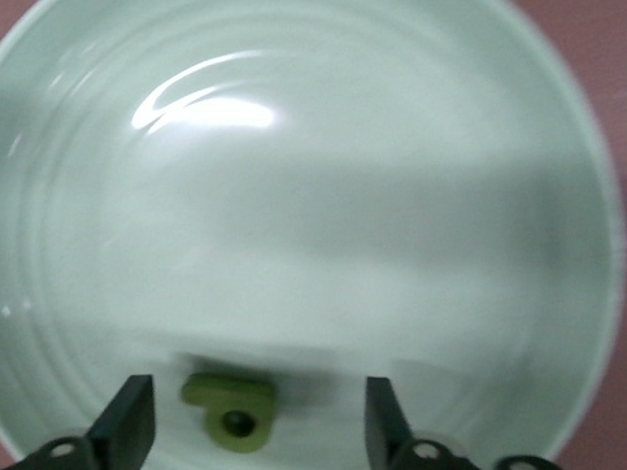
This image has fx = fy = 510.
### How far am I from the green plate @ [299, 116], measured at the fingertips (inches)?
Roughly 3.9 inches

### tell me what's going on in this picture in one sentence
a small olive green piece with a hole in it sits on a shiny pale green plate, between the two black fingers of a gripper.

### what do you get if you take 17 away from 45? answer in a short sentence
45 minus 17 is 28.

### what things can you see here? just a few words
a plate, a small green piece, black gripper fingers, a reddish surface

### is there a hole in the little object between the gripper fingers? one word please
yes

